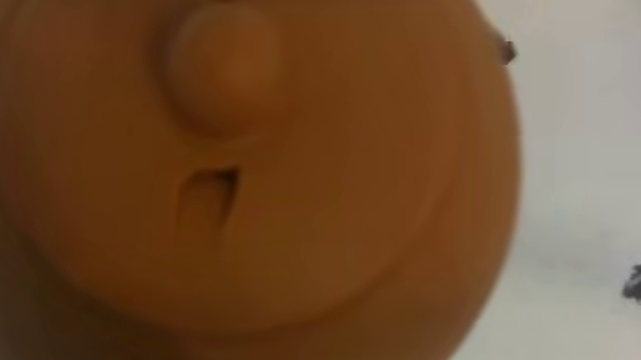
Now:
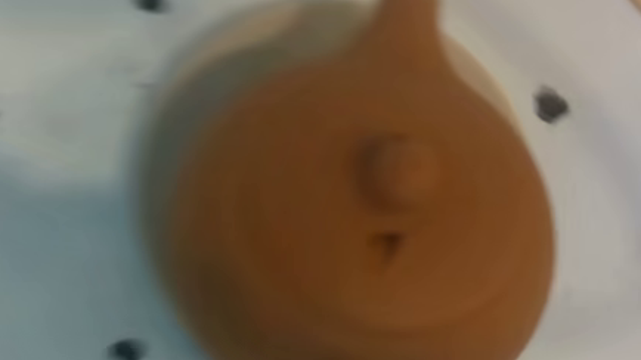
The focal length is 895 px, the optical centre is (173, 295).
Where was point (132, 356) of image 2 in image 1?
out of view
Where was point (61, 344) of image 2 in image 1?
out of view
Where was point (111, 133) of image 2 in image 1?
out of view
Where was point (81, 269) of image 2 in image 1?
out of view
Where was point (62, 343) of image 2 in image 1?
out of view
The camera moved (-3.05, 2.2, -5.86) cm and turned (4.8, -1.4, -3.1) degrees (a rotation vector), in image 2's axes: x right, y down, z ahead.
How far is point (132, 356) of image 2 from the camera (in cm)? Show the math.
Match in image 1: out of view, so can't triangulate
Depth ≈ 24.0 cm
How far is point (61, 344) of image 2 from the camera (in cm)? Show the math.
Match in image 1: out of view, so can't triangulate
Depth ≈ 23.9 cm
